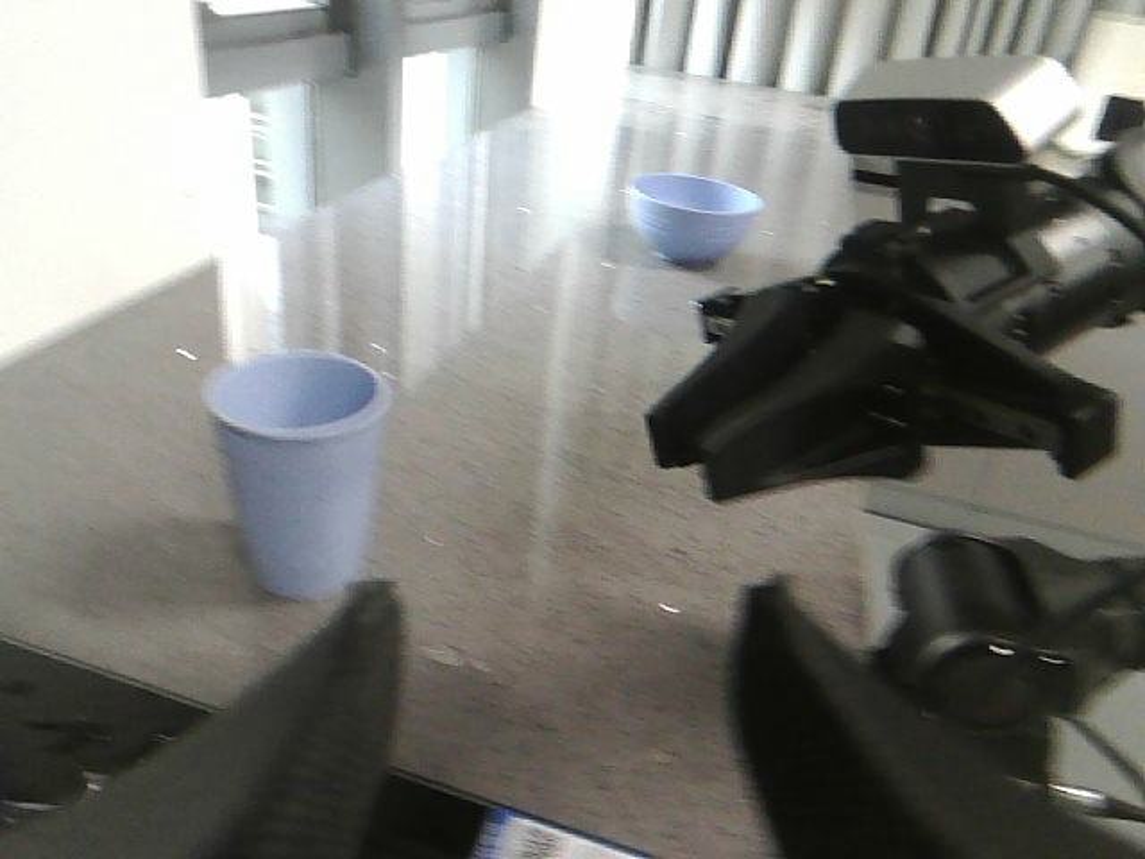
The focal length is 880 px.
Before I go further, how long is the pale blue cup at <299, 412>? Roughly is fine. 12 cm
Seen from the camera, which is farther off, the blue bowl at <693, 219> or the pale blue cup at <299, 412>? the blue bowl
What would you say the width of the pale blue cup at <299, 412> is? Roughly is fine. 7 cm
